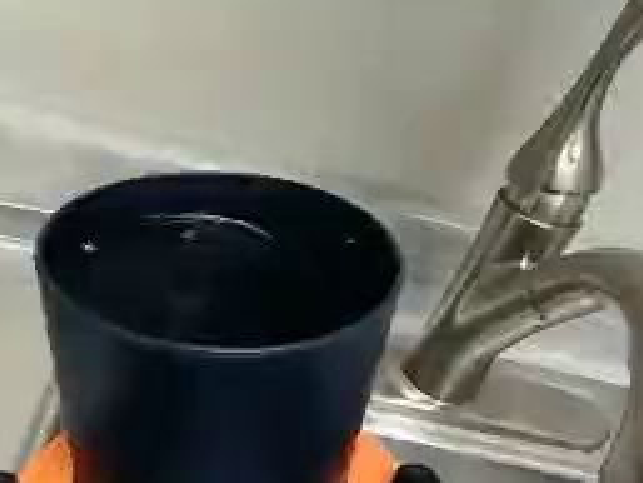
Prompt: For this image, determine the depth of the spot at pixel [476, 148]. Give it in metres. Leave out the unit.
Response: 0.472

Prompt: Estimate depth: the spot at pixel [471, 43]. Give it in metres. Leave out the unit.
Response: 0.433

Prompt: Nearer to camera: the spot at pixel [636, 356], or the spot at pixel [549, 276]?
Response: spot at pixel [636, 356]

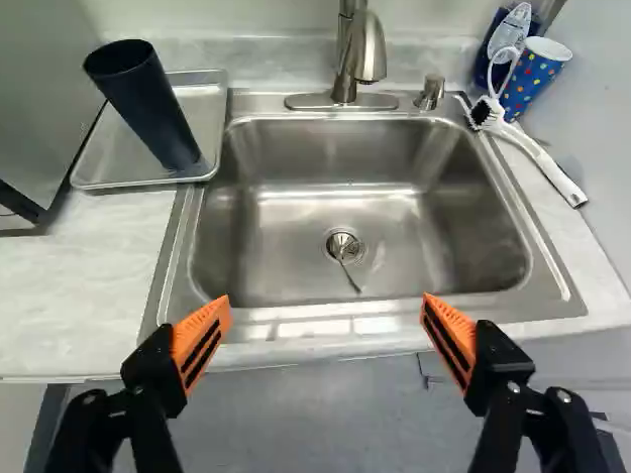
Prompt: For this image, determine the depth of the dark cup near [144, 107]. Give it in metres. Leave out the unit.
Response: 0.337

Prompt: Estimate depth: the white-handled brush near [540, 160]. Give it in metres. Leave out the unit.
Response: 0.465

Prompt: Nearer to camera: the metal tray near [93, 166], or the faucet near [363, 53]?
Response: faucet

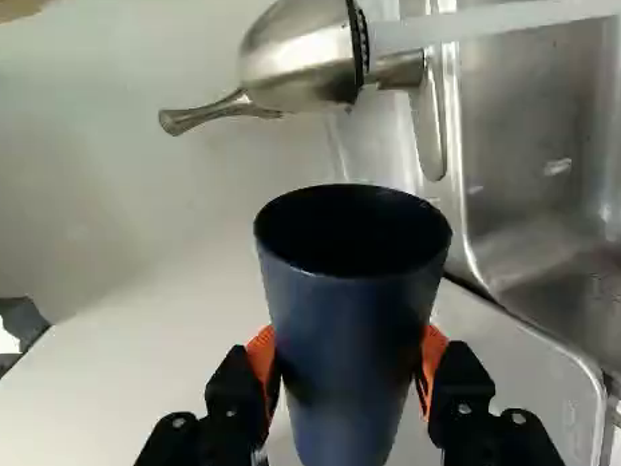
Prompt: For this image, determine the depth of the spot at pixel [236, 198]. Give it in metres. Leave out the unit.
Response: 0.460

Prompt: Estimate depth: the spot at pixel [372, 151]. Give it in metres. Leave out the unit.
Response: 0.456

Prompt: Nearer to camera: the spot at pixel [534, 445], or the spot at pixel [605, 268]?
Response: spot at pixel [534, 445]

